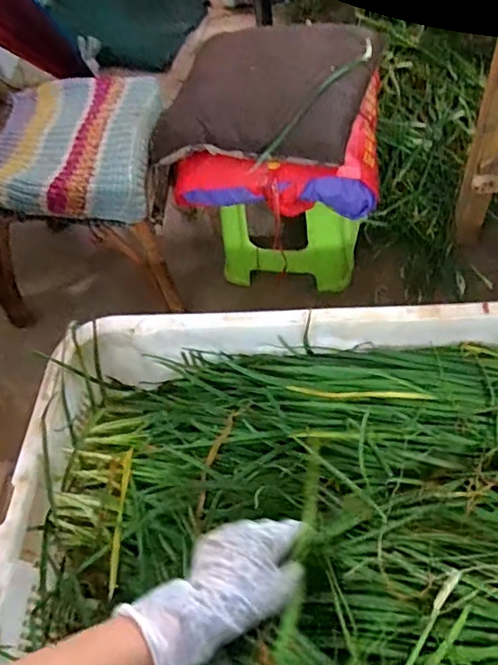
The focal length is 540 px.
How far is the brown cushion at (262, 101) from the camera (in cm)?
95.0
